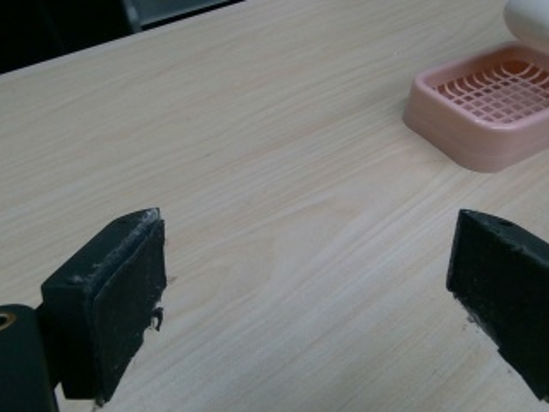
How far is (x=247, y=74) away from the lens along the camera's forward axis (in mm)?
344

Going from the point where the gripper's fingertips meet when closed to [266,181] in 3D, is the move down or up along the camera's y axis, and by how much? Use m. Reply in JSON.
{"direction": "up", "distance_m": 0.023}

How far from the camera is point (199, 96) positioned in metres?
0.322

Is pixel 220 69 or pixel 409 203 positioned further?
pixel 220 69

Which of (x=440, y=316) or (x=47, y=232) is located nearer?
(x=440, y=316)

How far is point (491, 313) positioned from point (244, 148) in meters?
0.213

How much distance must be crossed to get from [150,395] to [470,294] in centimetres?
14.0

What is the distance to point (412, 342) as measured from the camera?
17.3 cm

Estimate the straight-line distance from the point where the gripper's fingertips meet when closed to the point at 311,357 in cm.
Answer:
8.7

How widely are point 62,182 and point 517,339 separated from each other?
0.273 m

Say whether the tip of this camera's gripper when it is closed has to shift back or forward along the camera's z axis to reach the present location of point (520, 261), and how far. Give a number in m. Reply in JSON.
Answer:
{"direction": "back", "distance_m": 0.037}

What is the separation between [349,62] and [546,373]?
328 mm

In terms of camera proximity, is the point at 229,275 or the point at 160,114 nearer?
the point at 229,275

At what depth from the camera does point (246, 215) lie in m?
0.230

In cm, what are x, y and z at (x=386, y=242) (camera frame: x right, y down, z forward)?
(6.4, 2.1, 21.2)

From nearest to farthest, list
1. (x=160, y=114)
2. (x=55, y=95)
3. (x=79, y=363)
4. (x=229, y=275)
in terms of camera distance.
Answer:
(x=79, y=363), (x=229, y=275), (x=160, y=114), (x=55, y=95)

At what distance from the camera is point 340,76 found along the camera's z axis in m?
0.334

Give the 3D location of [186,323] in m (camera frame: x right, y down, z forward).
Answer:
(-0.044, 0.059, 0.185)

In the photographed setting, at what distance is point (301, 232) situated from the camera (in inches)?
8.64

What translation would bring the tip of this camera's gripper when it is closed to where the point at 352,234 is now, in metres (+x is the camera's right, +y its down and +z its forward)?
(0.035, 0.010, 0.104)

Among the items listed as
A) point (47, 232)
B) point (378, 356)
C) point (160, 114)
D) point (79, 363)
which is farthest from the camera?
point (160, 114)

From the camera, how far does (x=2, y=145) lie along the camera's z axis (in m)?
0.290

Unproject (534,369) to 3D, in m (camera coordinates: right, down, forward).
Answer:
(0.051, 0.032, 0.073)

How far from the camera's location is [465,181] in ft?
0.791

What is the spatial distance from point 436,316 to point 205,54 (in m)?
0.322

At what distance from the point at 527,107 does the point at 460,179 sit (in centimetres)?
8.2

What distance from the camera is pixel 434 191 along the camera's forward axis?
23.6 centimetres
